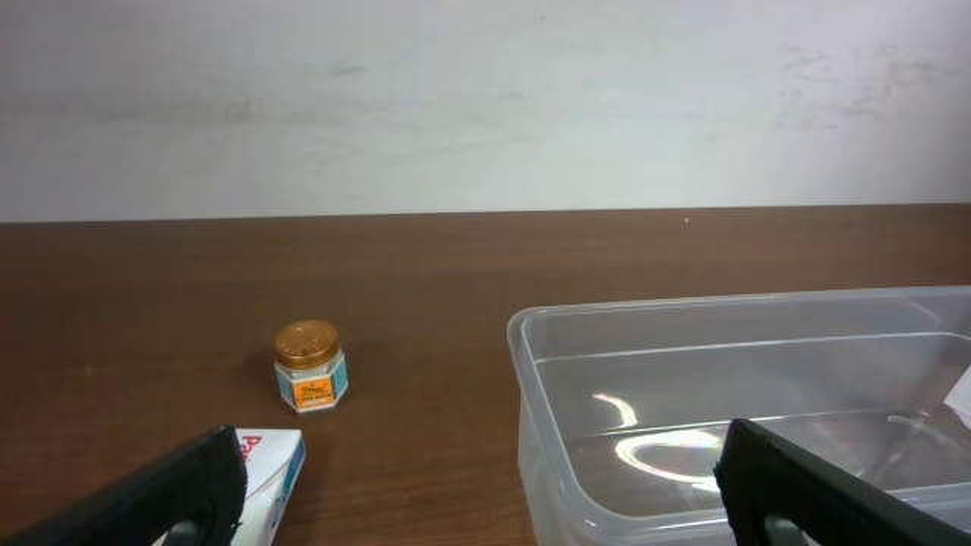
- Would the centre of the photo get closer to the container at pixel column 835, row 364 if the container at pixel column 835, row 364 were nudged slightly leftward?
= yes
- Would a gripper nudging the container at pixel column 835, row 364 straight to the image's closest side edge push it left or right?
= right
